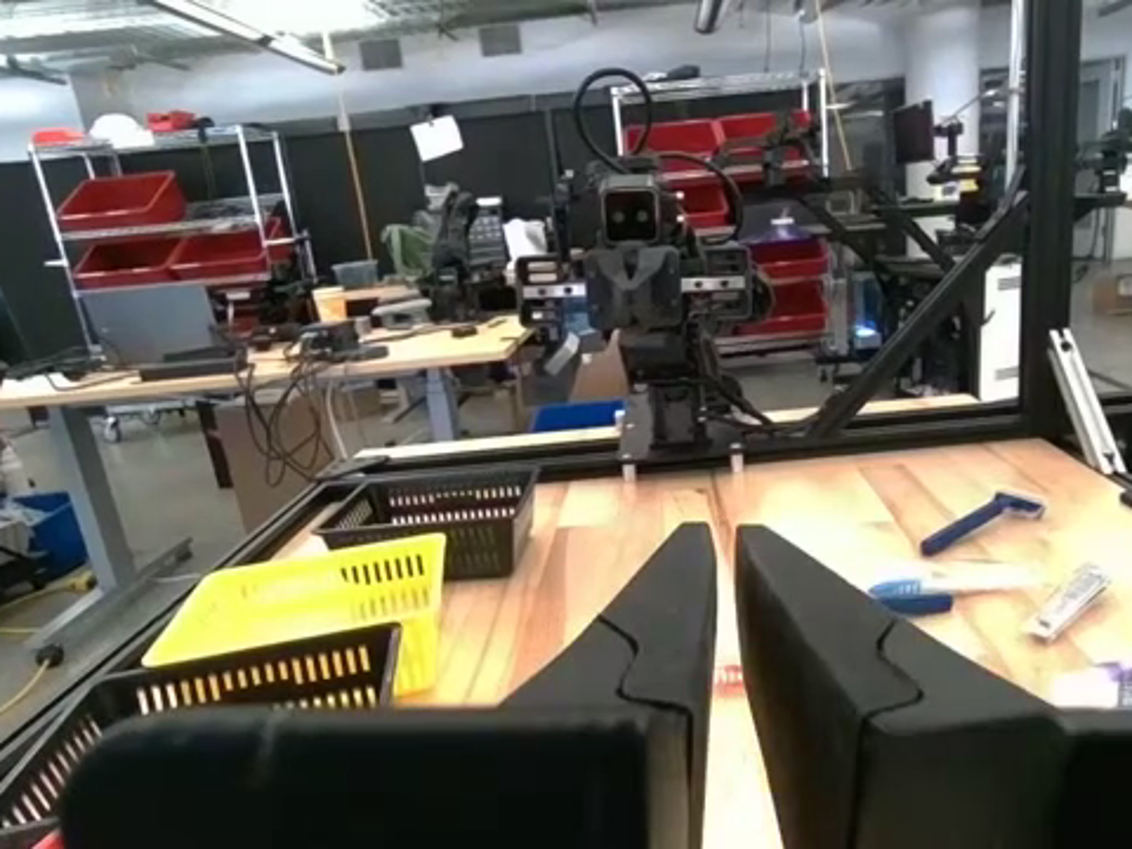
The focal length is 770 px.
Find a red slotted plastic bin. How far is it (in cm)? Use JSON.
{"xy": [116, 201], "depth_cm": 365.9}
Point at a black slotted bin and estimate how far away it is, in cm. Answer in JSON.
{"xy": [331, 673], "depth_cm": 40.3}
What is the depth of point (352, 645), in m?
0.404
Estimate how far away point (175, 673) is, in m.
0.388
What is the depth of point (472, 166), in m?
3.791
